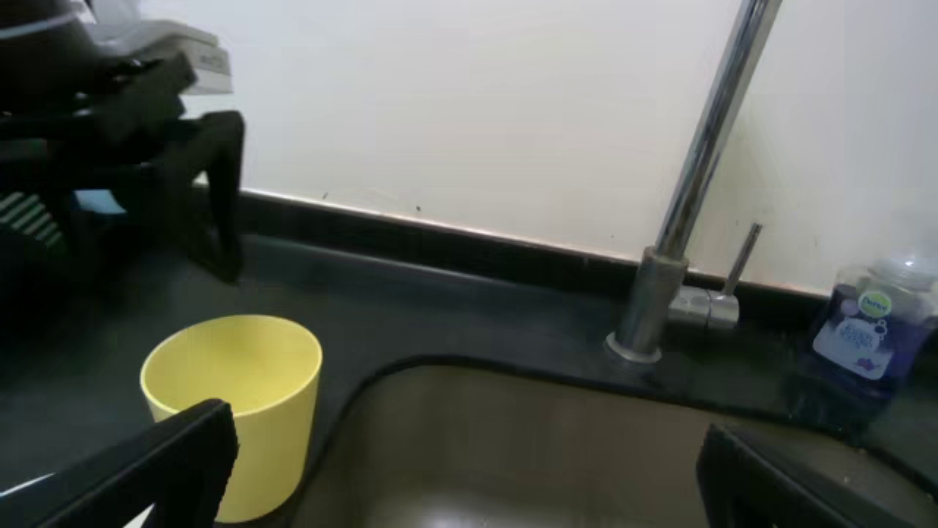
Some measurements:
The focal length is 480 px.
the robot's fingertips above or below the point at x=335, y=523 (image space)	above
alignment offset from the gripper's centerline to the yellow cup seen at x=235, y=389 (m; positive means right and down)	-0.130, 0.107
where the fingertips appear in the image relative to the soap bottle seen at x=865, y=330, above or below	below
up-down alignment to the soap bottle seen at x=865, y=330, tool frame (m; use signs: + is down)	0.156
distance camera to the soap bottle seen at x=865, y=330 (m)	0.394
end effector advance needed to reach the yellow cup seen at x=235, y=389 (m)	0.128
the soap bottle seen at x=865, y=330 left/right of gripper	right
